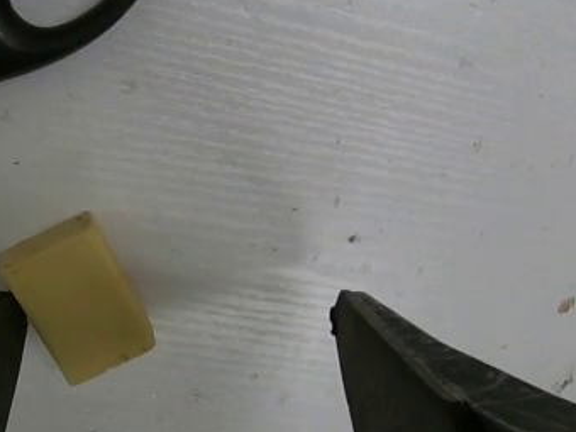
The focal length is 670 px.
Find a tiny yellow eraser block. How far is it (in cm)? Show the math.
Position in the image: (75, 293)
Edge pixels: (40, 233), (116, 365)
Span in pixels = √((116 - 40)² + (365 - 233)²) = 152 px
Actual span ≈ 3.5 cm
Depth = focal length · actual span / span in pixels = 670 · 3.5 / 152 = 15.4 cm
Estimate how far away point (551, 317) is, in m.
0.18
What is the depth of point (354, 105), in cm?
15.2
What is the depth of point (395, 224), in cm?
16.5
